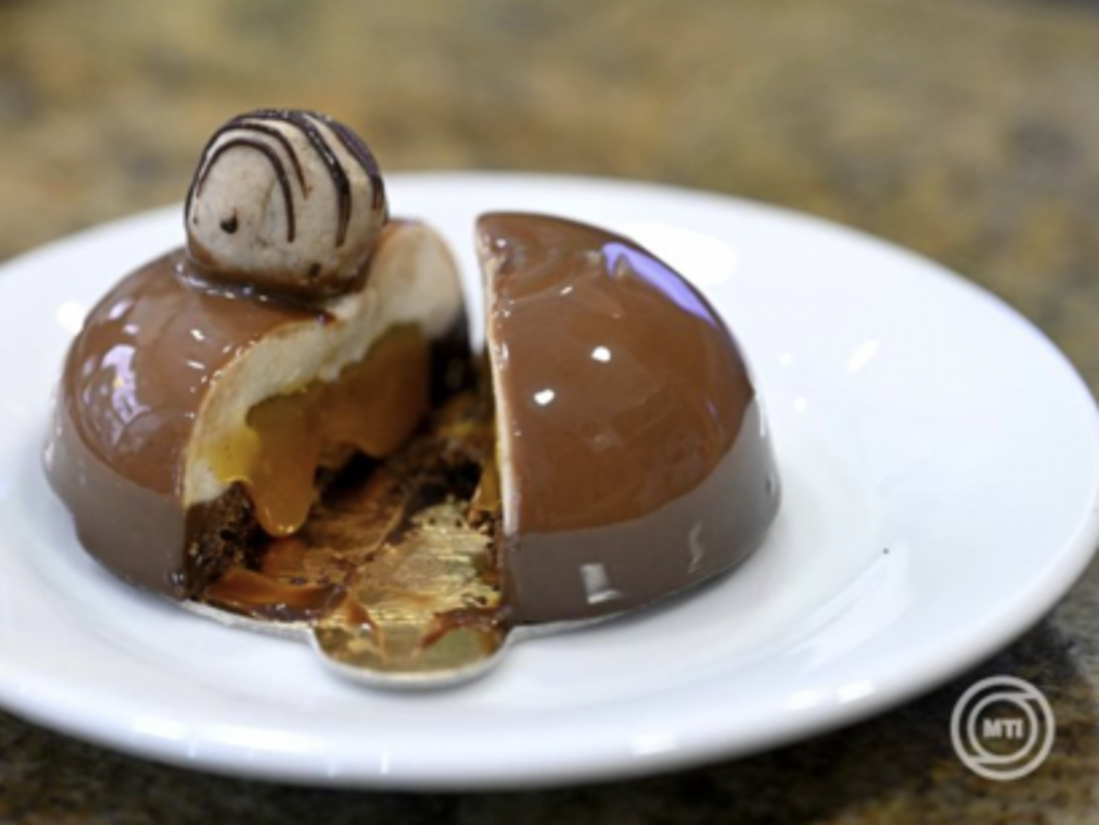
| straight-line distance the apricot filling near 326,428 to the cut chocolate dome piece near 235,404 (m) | 0.021 |
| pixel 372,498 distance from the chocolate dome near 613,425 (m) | 0.046 |
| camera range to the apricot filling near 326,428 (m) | 0.304 |
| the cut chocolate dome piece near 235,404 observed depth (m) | 0.286 |
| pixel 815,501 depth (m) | 0.301 |
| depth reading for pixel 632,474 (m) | 0.274 |
